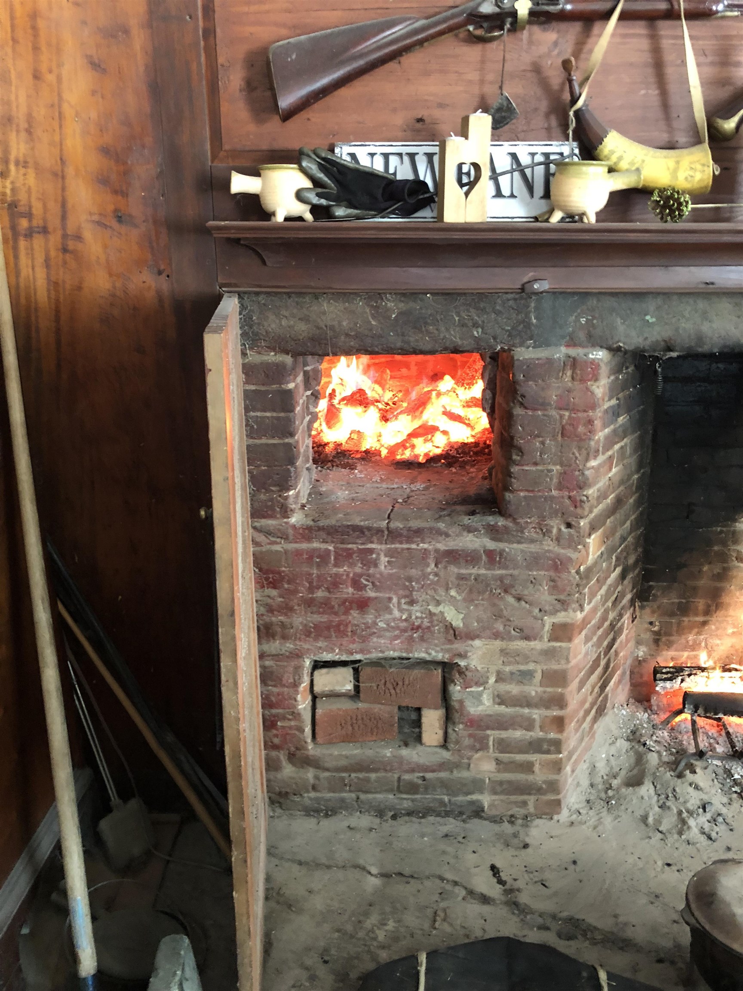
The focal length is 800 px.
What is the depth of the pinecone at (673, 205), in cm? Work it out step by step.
Edges: (648, 205), (692, 205)
Real size ≈ 7.7 cm
Size in the image = 692 - 648 = 44 px
Distance = focal length × real size / size in the image = 800 × 7.7 / 44 = 140.0 cm
